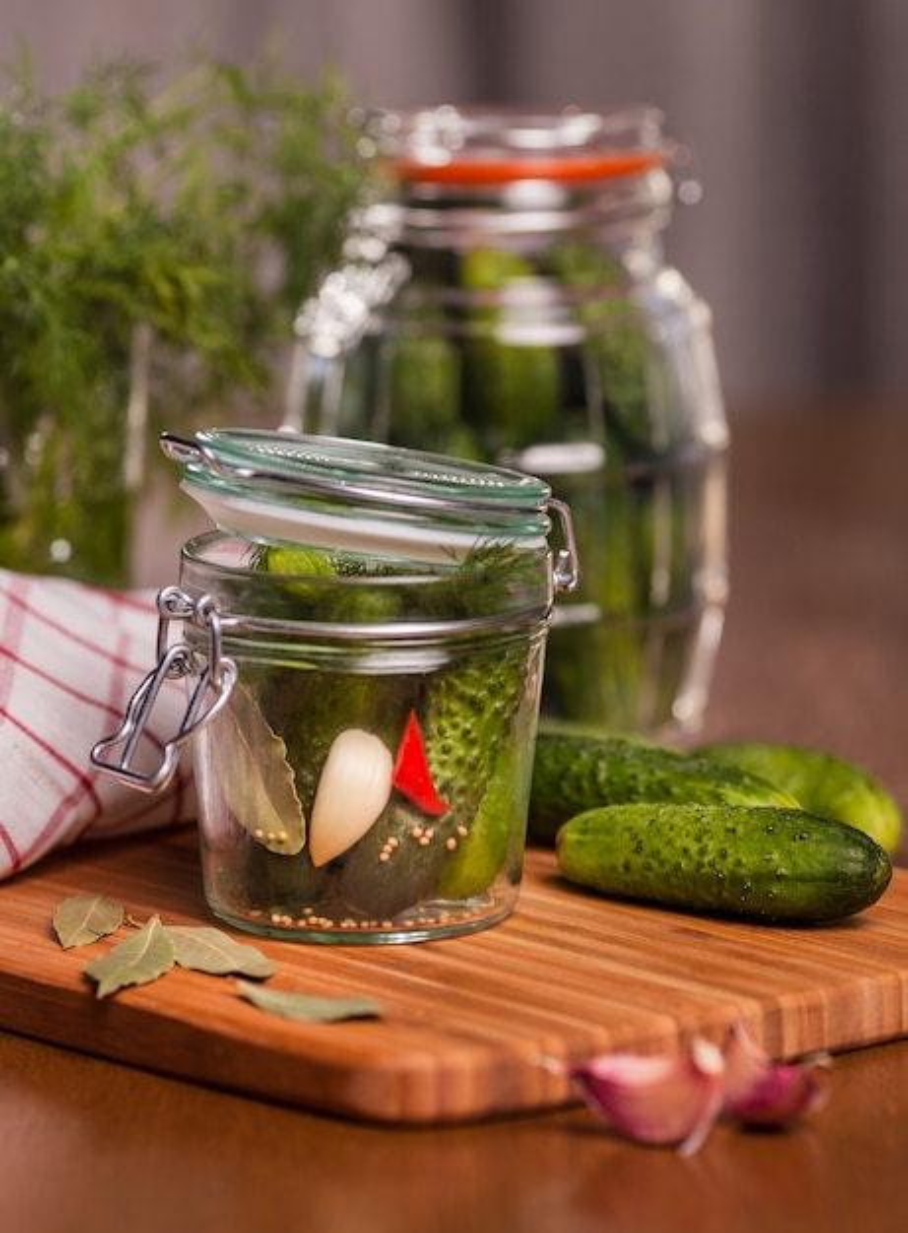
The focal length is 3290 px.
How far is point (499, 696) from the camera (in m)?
0.890
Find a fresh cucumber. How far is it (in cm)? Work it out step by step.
Position in the image: (727, 859)
Edges: (558, 843), (889, 875)
Apparent size = sqrt((889 - 558)^2 + (875 - 843)^2) = 333 px
Real size ≈ 9.1 cm
Depth = focal length * real size / apparent size = 3290 * 9.1 / 333 = 89.9 cm
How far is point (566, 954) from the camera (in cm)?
88.4
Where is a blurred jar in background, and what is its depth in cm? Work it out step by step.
Position in the image: (546, 373)
Edges: (428, 113), (694, 727)
Apparent size = sqrt((694 - 428)^2 + (727 - 113)^2) = 669 px
Real size ≈ 23.8 cm
Depth = focal length * real size / apparent size = 3290 * 23.8 / 669 = 117.0 cm
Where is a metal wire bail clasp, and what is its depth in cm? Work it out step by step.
Position in the image: (150, 690)
Edges: (129, 784), (211, 599)
Apparent size = sqrt((211 - 129)^2 + (784 - 599)^2) = 202 px
Real size ≈ 5.5 cm
Depth = focal length * real size / apparent size = 3290 * 5.5 / 202 = 89.6 cm
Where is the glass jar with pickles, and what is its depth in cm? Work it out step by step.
Position in the image: (353, 682)
Edges: (353, 942), (357, 442)
Apparent size = sqrt((357 - 353)^2 + (942 - 442)^2) = 500 px
Real size ≈ 13.3 cm
Depth = focal length * real size / apparent size = 3290 * 13.3 / 500 = 87.5 cm
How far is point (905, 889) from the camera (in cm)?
95.3
